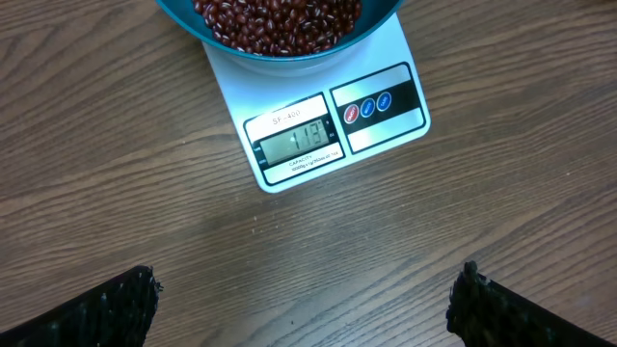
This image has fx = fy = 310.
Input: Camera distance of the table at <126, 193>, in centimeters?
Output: 26.1 centimeters or so.
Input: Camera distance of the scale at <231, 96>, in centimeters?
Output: I'd estimate 24.2 centimeters.
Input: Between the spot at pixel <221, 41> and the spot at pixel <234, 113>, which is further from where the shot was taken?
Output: The spot at pixel <234, 113>, I'd say.
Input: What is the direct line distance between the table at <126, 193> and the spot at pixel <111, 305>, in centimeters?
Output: About 21.5 centimeters.
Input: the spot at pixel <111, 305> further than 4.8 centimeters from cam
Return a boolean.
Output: true
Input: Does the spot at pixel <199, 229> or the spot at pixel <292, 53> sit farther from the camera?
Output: Probably the spot at pixel <199, 229>.
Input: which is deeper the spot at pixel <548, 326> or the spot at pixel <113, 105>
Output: Looks like the spot at pixel <113, 105>.
